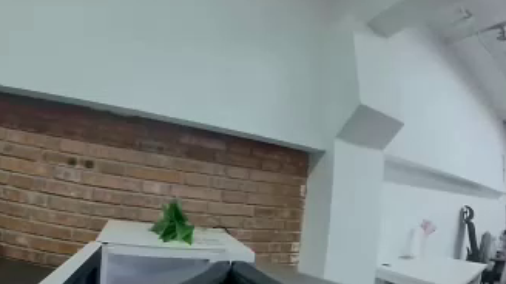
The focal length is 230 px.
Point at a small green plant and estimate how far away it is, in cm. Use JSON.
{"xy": [173, 221], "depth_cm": 64.7}
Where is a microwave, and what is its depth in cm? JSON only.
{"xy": [153, 252], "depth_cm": 55.2}
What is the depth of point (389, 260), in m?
1.39
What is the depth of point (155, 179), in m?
0.93
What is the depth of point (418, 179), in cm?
170.1
